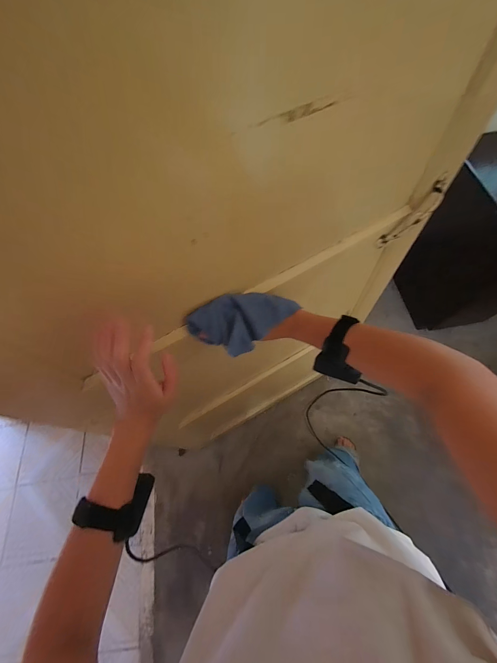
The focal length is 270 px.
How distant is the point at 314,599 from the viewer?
0.238 metres

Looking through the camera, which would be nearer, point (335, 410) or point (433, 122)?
point (433, 122)

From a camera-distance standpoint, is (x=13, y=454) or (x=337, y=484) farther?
(x=13, y=454)

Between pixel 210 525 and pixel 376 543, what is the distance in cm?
108.7

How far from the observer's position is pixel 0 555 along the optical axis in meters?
1.219

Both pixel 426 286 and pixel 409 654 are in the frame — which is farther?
pixel 426 286

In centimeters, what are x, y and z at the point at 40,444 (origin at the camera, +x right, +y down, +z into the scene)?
(-105.1, 56.9, 135.6)

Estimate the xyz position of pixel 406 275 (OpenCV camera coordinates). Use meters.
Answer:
(0.877, -0.312, 1.491)

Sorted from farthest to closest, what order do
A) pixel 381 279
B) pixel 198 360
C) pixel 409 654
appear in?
pixel 198 360
pixel 381 279
pixel 409 654

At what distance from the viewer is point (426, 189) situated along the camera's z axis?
0.463 m

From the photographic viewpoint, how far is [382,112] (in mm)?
389

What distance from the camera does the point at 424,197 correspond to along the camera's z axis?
474 mm

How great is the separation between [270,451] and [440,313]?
1.094 m

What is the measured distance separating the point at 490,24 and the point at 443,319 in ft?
4.316

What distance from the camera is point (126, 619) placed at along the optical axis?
106.0cm

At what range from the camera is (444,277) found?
125.6 cm

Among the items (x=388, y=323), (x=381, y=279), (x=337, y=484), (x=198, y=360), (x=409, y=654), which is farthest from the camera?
(x=388, y=323)

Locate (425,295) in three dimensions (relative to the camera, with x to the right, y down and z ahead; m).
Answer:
(0.921, -0.188, 1.399)

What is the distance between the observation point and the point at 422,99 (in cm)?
36.8

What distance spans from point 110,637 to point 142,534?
325 millimetres

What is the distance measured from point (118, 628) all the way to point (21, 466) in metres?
0.829

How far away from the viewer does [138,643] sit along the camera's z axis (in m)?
1.032

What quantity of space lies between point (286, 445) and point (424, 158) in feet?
4.032
